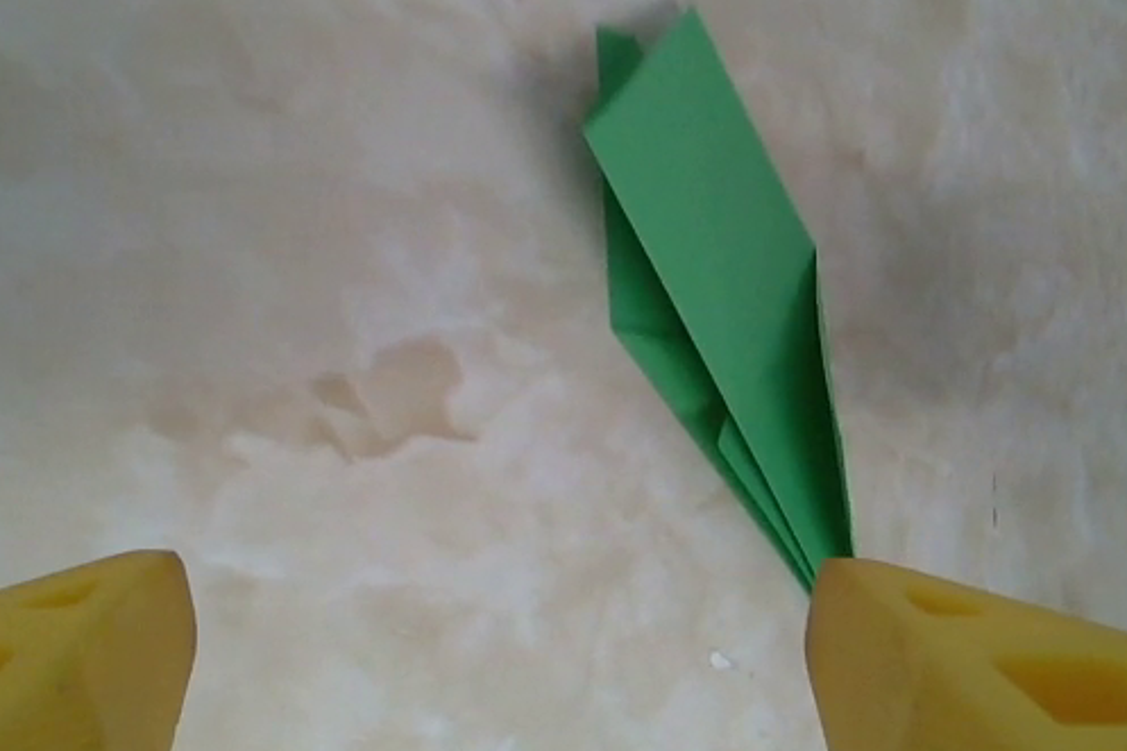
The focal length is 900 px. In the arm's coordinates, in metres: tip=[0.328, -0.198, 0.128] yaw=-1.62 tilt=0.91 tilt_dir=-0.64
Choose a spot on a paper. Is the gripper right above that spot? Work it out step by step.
Paper: at (713, 255)
Where the gripper would land: (177, 556)
Offset right in the picture ~ 0.138 m
Offset up in the picture ~ 0.083 m
Picture right, in the arm's axes = (cos(yaw), sin(yaw)) = (cos(-1.62), sin(-1.62)) = (-0.049, -0.999)
Picture up, in the arm's axes = (-sin(yaw), cos(yaw)) = (0.999, -0.049)
Move = offset right * picture right + offset up * picture up = 0.138 * (-0.049, -0.999) + 0.083 * (0.999, -0.049) = (0.076, -0.142) m
Target = tip + move = (0.328, -0.198) + (0.076, -0.142) = (0.404, -0.340) m
Length of the move = sqrt(0.076**2 + (-0.142)**2) = 0.161 m
Lined up (within 0.02 m)? 0.161 >= 0.02, so no
